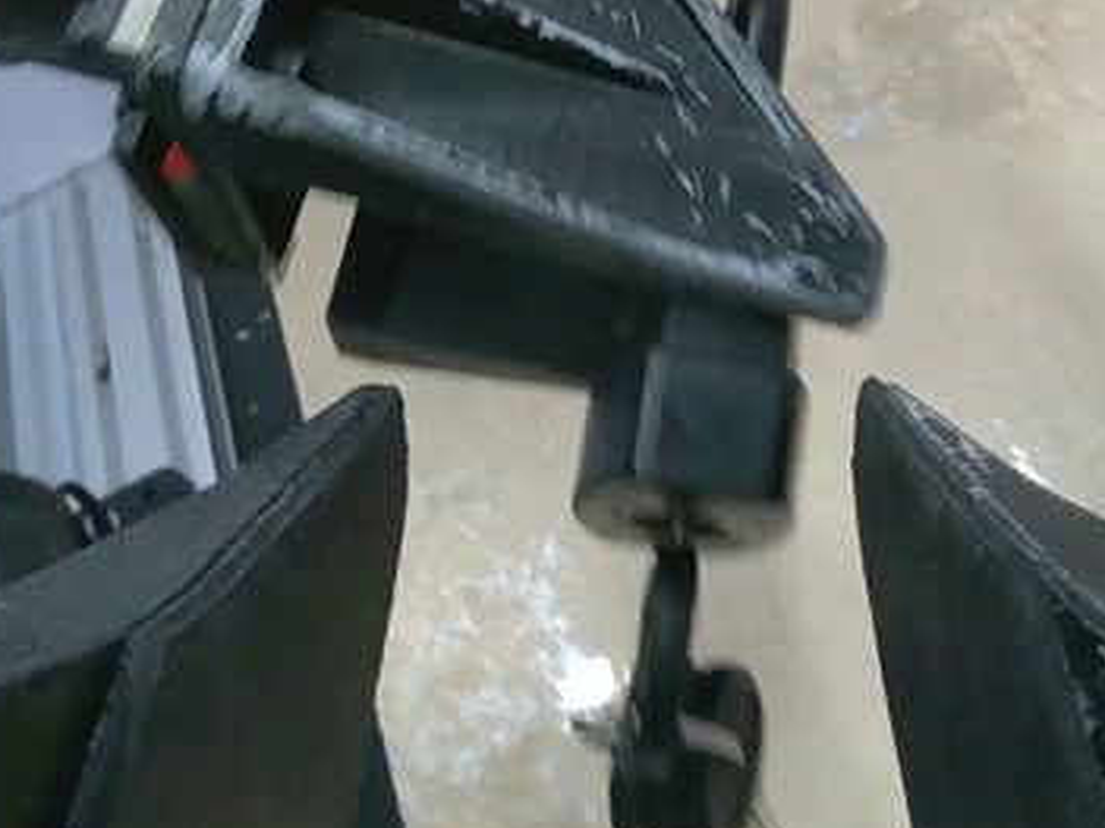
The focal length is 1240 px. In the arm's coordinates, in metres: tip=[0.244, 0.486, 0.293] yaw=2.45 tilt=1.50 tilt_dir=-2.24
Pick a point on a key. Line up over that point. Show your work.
Key: pixel (675, 700)
Going straight down, the gripper lands at: (623, 410)
Error right in the picture ≈ -0.004 m
Error up in the picture ≈ -0.025 m
Picture right, in the arm's axes = (cos(yaw), sin(yaw)) = (cos(2.45), sin(2.45)) = (-0.770, 0.638)
Picture up, in the arm's axes = (-sin(yaw), cos(yaw)) = (-0.638, -0.770)
Move = error right * picture right + error up * picture up = -0.004 * (-0.770, 0.638) + (-0.025) * (-0.638, -0.770) = (0.019, 0.017) m
Goal = tip + move = (0.244, 0.486) + (0.019, 0.017) = (0.263, 0.503) m
Distance to move = sqrt(0.019^2 + 0.017^2) = 0.025 m
Already lined up (within 0.02 m)? 0.025 >= 0.02, so no
